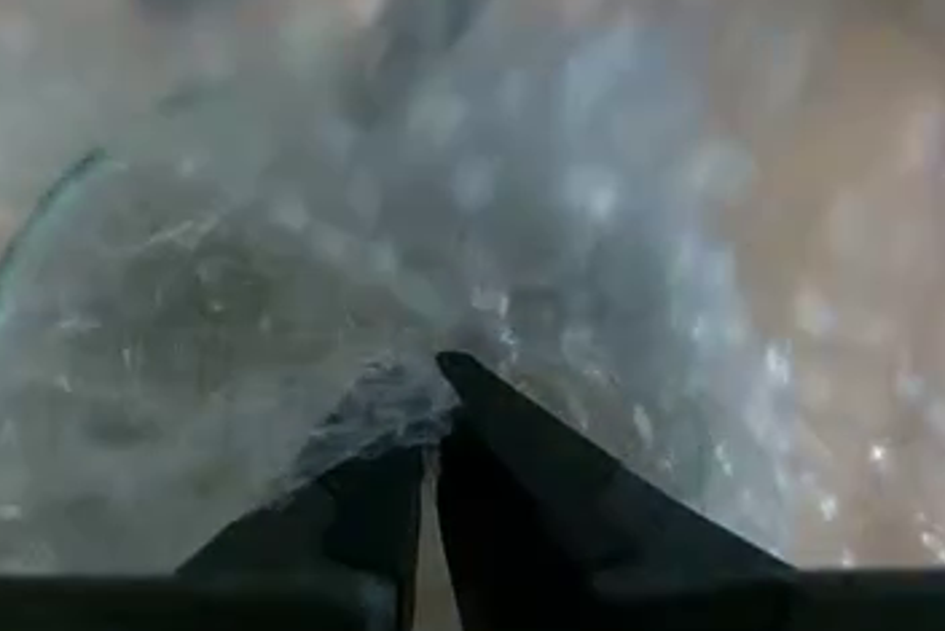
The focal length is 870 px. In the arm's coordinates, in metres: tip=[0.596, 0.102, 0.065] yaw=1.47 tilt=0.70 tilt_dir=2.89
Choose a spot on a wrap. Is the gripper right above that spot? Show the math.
Wrap: pixel (406, 374)
Going straight down, the gripper lands at: (368, 464)
Error right in the image ~ -0.008 m, ignoring height (the point only appears right of the landing spot because of the viewpoint)
Error up in the image ~ 0.000 m
Image right, in the arm's axes = (cos(yaw), sin(yaw)) = (cos(1.47), sin(1.47)) = (0.101, 0.995)
Image up, in the arm's axes = (-sin(yaw), cos(yaw)) = (-0.995, 0.101)
Move = error right * image right + error up * image up = -0.008 * (0.101, 0.995) + 0.000 * (-0.995, 0.101) = (-0.001, -0.008) m
New position = tip + move = (0.596, 0.102) + (-0.001, -0.008) = (0.595, 0.094) m
Length of the move = sqrt((-0.001)**2 + (-0.008)**2) = 0.008 m
Lined up (within 0.02 m)? 0.008 < 0.02, so yes
